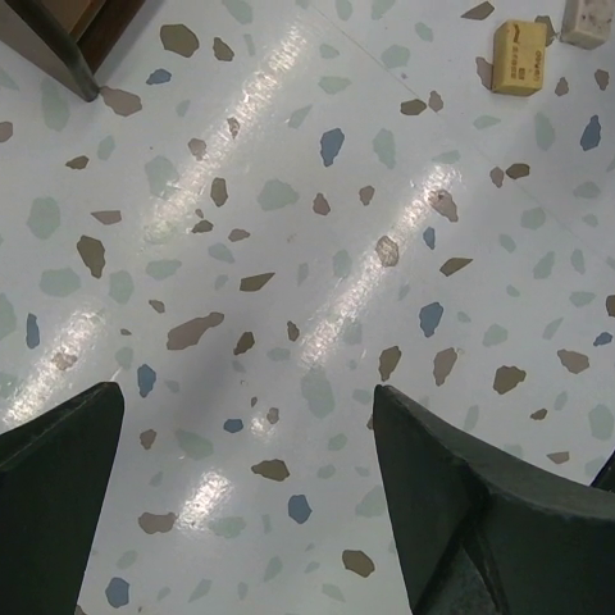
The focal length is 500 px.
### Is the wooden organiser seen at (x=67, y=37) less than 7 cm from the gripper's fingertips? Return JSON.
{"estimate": false}

